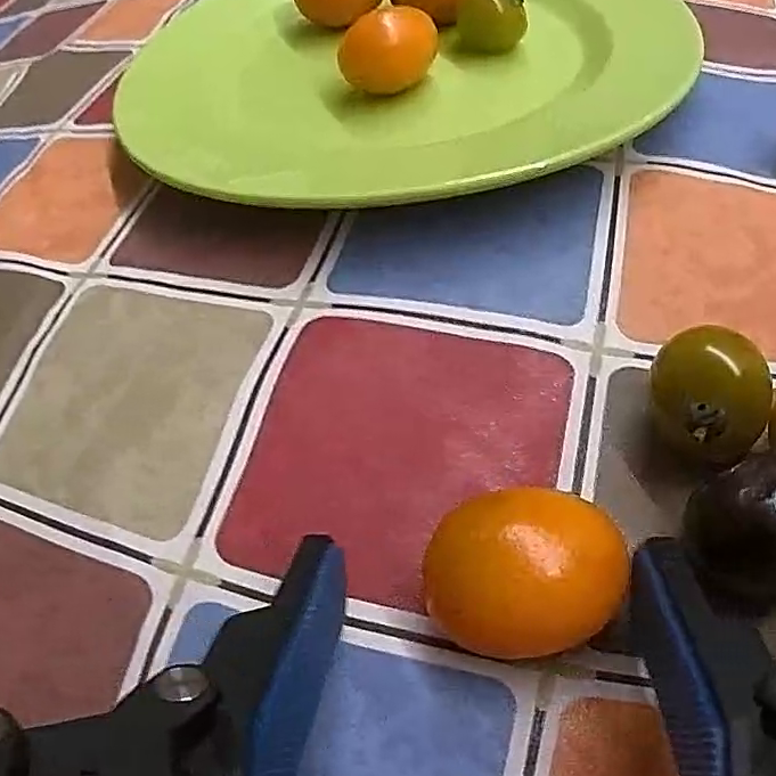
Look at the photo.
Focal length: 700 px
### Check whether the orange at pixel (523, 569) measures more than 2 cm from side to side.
yes

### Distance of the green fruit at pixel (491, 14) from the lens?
roughly 23.2 cm

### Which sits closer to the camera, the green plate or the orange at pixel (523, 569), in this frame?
the orange

